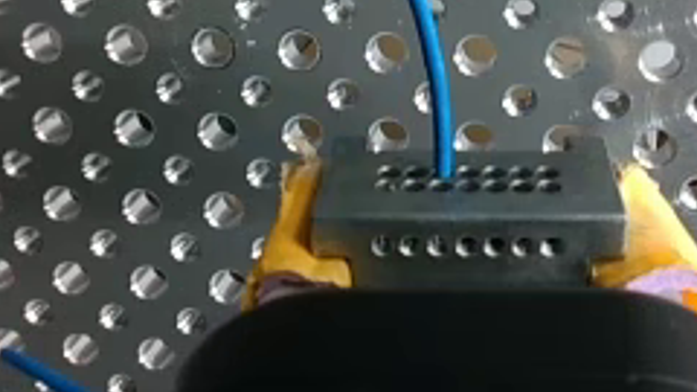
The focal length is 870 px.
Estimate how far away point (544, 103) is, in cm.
19.4
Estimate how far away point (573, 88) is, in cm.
19.3
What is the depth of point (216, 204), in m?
0.213
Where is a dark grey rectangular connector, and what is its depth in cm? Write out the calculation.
Pixel: (512, 225)
Edges: (315, 213), (622, 213)
Span in pixels = 622 - 315 = 307 px
Actual span ~ 4.4 cm
Depth = focal length * actual span / span in pixels = 870 * 4.4 / 307 = 12.5 cm
